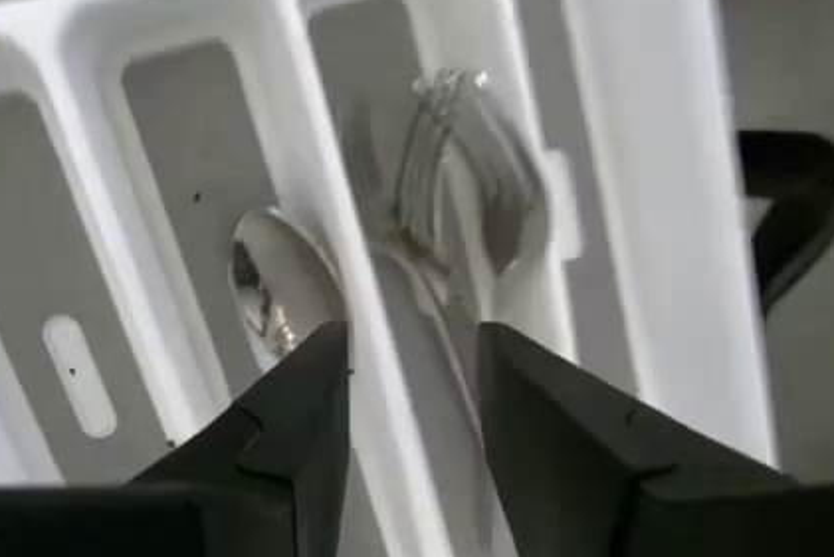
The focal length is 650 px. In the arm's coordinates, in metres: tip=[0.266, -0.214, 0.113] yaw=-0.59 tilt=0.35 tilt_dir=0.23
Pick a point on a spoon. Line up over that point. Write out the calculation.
Spoon: pixel (272, 280)
Spot straight below the gripper: (316, 281)
Offset right in the picture ≈ -0.013 m
Offset up in the picture ≈ 0.001 m
Picture right, in the arm's axes = (cos(yaw), sin(yaw)) = (cos(-0.59), sin(-0.59)) = (0.831, -0.556)
Picture up, in the arm's axes = (-sin(yaw), cos(yaw)) = (0.556, 0.831)
Move = offset right · picture right + offset up · picture up = -0.013 · (0.831, -0.556) + 0.001 · (0.556, 0.831) = (-0.010, 0.008) m
Target = tip + move = (0.266, -0.214) + (-0.010, 0.008) = (0.256, -0.206) m
Length of the move = √((-0.010)² + 0.008²) = 0.013 m
Lined up already (within 0.02 m)? 0.013 < 0.02, so yes
